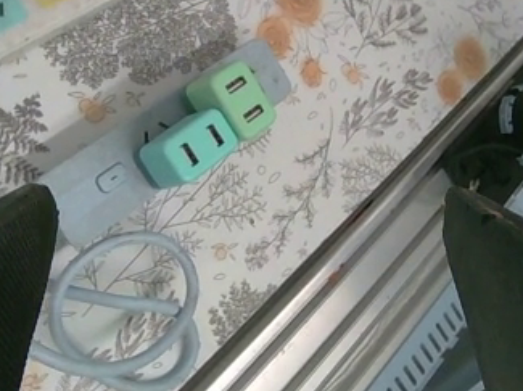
In image terms, is the grey strip at (95,190) left of the end effector?
[A] Yes
[B] No
Answer: A
How far forward is the grey strip at (95,190), measured from the fingertips along where the gripper points?
[A] 20 centimetres
[B] 36 centimetres
[C] 11 centimetres
Answer: C
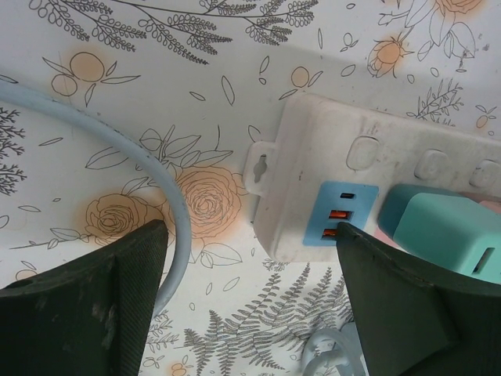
In image terms, is the power strip at (314,157) left of the end effector?
[A] Yes
[B] No
Answer: B
How far forward is the power strip at (314,157), measured from the fingertips along where the gripper points (centimetres)?
Answer: 1 centimetre.
